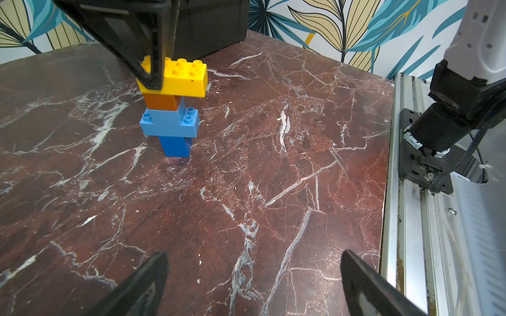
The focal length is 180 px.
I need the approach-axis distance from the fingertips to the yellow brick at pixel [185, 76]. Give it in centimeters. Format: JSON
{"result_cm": 12.6}
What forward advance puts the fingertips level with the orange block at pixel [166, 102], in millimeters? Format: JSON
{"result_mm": 134}
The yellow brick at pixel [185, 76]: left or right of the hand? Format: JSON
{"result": "left"}
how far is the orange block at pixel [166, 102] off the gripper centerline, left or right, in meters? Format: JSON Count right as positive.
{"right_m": -0.094}
